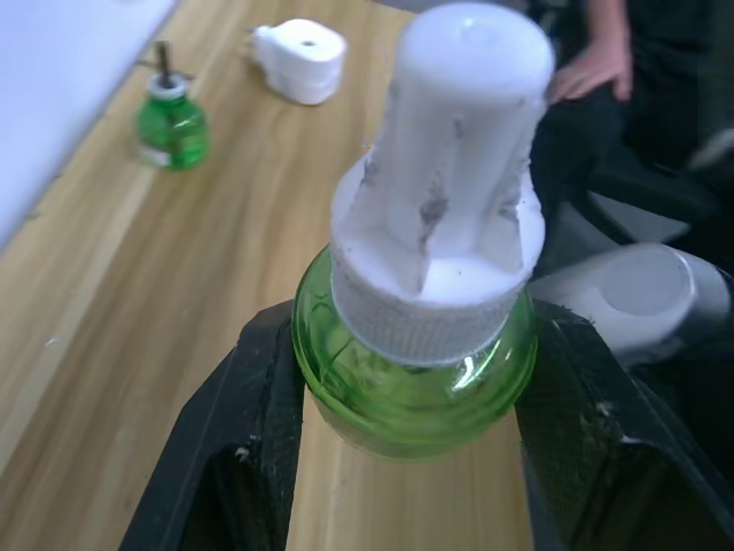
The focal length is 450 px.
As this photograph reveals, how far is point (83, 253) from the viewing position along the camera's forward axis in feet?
0.830

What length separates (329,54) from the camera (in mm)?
355

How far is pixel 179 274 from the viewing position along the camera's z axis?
0.861ft

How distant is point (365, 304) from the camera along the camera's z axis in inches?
2.37

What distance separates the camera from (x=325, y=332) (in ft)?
0.230

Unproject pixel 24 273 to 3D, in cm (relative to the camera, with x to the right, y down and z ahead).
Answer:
(-18.4, -0.1, 23.9)

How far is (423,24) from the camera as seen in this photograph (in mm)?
56

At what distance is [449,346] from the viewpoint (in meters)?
0.062

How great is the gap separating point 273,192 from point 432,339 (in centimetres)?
27.3

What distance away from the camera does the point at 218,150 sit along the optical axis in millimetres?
322

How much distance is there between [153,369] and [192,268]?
0.208 ft

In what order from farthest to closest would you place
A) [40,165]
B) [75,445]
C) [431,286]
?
[40,165] → [75,445] → [431,286]

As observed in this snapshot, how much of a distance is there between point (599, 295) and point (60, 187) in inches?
15.21

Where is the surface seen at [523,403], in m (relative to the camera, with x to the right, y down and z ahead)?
(0.029, 0.023, 0.081)

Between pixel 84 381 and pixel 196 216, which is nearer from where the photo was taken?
pixel 84 381

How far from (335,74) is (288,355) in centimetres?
34.9

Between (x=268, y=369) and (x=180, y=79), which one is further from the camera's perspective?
(x=180, y=79)

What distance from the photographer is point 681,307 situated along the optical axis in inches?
12.29

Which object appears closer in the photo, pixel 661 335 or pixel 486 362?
pixel 486 362

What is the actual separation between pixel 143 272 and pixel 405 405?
23.2 cm

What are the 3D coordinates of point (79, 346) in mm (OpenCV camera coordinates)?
(-148, 36, 230)

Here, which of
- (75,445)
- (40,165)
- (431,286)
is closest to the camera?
(431,286)

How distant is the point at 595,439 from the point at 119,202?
0.957ft
